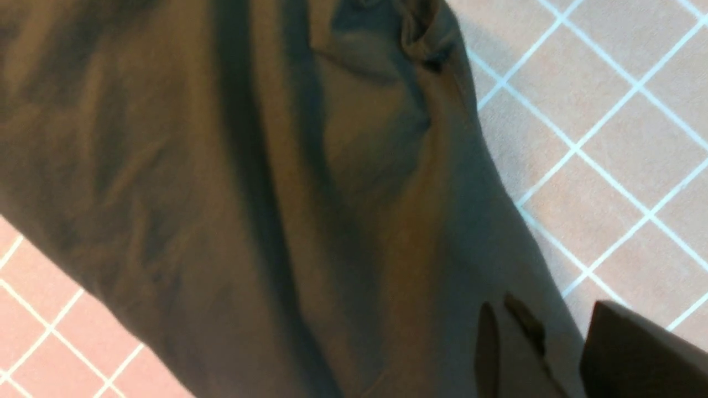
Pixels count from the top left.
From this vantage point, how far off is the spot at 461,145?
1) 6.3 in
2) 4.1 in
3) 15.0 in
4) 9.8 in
4)
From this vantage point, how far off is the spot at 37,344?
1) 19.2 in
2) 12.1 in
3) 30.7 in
2)
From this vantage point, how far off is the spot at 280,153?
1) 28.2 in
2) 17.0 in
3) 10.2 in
3)
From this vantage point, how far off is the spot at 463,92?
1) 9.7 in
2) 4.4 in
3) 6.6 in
1)
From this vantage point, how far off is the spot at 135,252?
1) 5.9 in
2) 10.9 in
2)
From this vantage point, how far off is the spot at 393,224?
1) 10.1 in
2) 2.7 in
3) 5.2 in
1)
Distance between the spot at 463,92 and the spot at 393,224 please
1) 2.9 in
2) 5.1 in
1)
